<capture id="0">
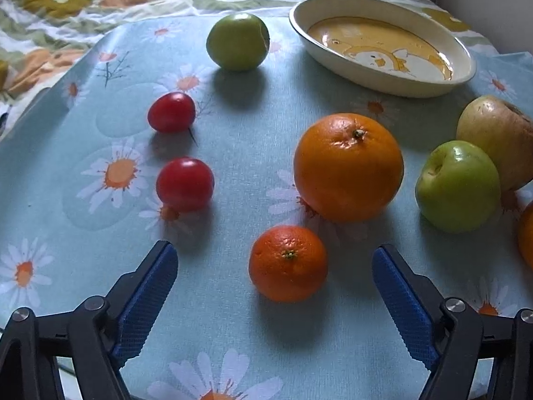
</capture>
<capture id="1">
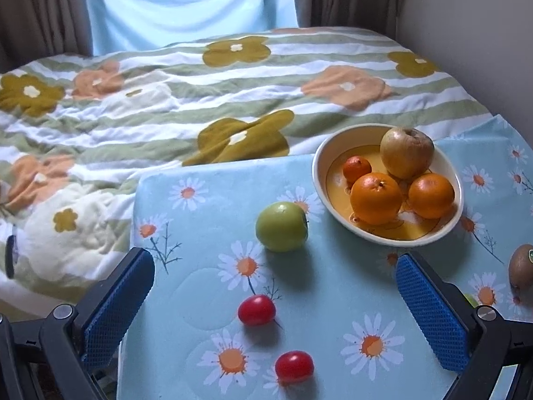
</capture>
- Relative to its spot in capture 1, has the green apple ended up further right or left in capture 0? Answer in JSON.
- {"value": "right"}
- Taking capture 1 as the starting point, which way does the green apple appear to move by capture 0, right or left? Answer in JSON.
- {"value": "right"}
